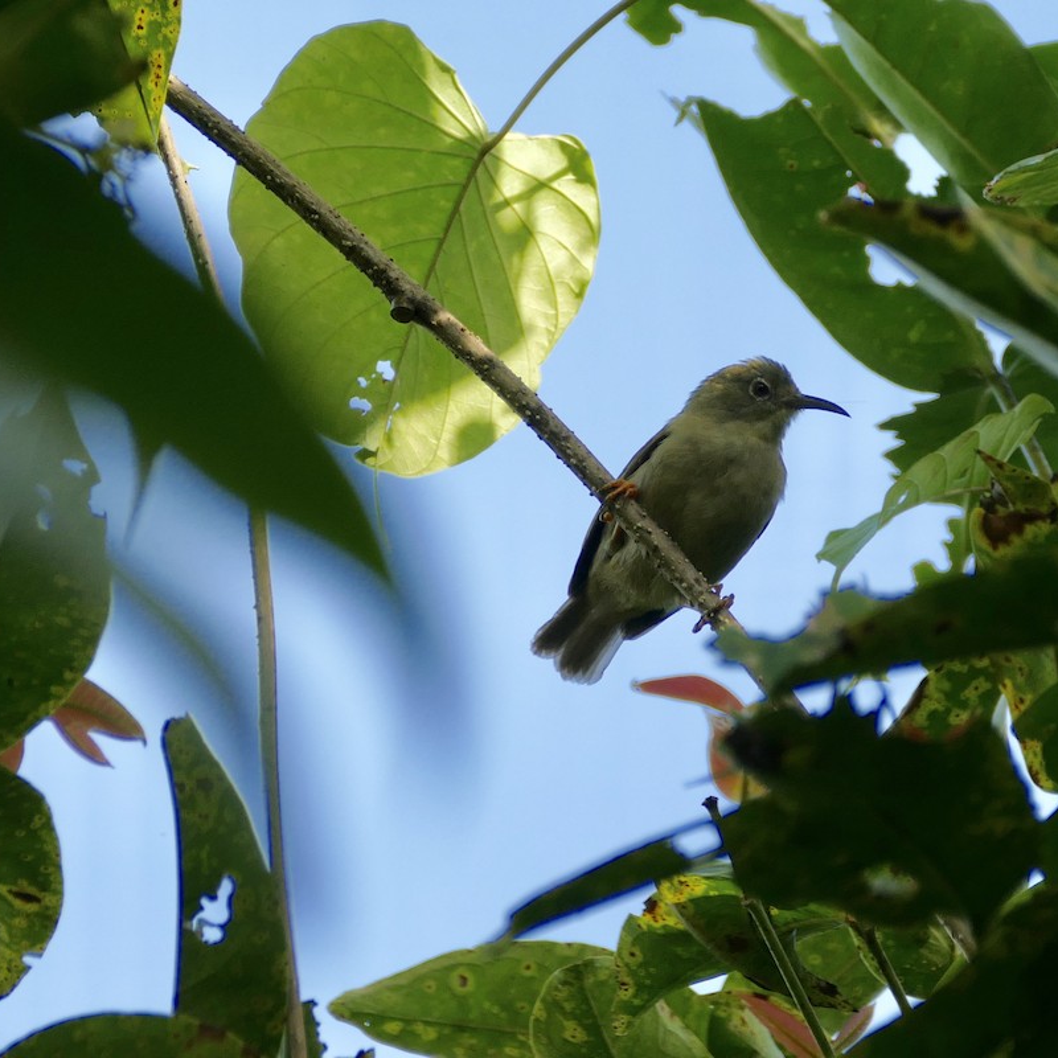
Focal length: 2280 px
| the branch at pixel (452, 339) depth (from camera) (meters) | 0.511 |
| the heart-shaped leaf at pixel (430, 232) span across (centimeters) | 9.8 |
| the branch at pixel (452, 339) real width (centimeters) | 0.6 |
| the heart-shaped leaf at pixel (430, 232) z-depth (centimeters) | 63.0 |
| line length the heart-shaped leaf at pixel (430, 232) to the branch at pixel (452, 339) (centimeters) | 12.7 |
